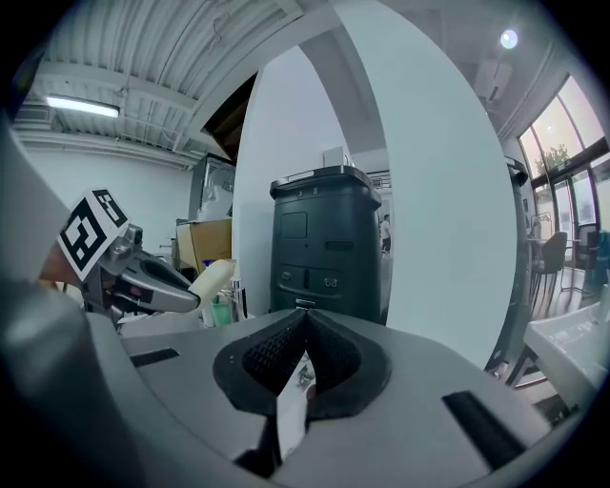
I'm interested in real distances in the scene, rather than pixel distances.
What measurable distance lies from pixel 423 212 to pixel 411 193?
1.34 inches

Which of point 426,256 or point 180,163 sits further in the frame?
point 180,163

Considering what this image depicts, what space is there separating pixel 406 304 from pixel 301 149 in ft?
5.067

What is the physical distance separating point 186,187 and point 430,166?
4075 mm

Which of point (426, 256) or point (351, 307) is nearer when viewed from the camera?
point (426, 256)

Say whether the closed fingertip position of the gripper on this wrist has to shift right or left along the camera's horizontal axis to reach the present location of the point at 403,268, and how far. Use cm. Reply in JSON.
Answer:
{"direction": "right", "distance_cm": 15.4}

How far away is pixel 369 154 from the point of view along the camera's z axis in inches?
178.85

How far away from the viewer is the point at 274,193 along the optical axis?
750 millimetres

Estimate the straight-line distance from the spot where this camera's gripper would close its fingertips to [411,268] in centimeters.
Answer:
18.3

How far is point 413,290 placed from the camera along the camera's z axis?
0.183 m

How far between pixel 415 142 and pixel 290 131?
1341 mm

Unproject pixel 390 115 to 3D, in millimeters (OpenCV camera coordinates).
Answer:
(150, -223, 188)

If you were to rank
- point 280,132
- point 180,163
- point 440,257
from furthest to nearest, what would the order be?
point 180,163, point 280,132, point 440,257

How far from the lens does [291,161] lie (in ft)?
3.882

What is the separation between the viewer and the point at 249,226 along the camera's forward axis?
857 mm

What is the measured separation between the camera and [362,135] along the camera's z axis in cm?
396.6

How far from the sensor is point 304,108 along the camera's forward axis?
52.73 inches

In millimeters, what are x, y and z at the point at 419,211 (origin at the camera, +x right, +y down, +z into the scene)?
(167, -43, 179)

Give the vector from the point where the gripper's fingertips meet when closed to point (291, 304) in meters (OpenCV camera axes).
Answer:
(-0.071, 0.273, 0.586)

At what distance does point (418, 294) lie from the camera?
178 millimetres

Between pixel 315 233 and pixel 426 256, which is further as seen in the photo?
pixel 315 233

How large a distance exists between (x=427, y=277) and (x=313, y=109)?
2.240 m

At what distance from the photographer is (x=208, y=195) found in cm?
137.4

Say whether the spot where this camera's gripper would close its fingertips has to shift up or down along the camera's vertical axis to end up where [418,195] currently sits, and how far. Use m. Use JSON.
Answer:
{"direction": "up", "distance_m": 0.120}

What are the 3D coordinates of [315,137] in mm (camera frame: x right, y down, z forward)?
(104, -1264, 1554)

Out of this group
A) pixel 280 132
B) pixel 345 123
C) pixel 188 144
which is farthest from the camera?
pixel 345 123

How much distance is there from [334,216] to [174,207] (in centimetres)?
366.2
